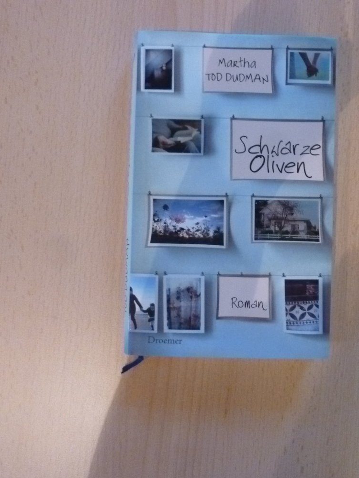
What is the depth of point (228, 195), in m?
0.299
